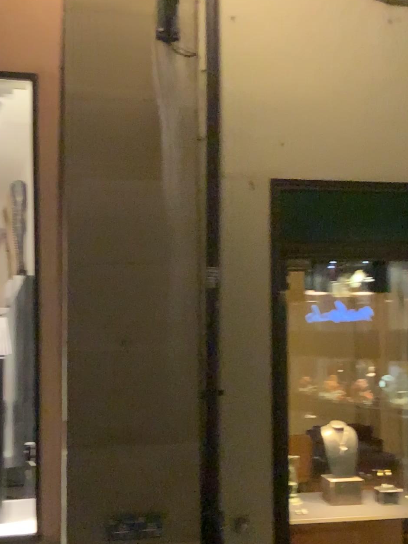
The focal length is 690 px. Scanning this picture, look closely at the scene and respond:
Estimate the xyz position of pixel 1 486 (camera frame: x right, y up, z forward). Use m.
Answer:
(-1.11, -1.17, 3.73)

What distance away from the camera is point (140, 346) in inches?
141

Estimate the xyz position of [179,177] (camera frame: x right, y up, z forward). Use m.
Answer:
(-0.13, 0.51, 3.76)

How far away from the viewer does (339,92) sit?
4.06 meters

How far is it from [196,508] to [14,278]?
166 cm

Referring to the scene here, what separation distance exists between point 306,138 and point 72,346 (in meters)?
1.77

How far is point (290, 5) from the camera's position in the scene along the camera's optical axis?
403 cm

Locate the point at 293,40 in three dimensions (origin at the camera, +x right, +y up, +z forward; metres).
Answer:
(0.51, 1.32, 4.03)

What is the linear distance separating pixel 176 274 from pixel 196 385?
595 millimetres

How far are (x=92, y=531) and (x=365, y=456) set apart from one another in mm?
2053

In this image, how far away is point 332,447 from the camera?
4.35 m

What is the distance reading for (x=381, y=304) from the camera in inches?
189

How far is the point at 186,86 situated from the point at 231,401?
5.70 feet

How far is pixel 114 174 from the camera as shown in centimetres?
369

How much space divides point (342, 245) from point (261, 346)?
77 cm

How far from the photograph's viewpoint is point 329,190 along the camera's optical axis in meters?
4.00

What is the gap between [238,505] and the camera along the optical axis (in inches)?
147

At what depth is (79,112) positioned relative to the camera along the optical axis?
3.70m
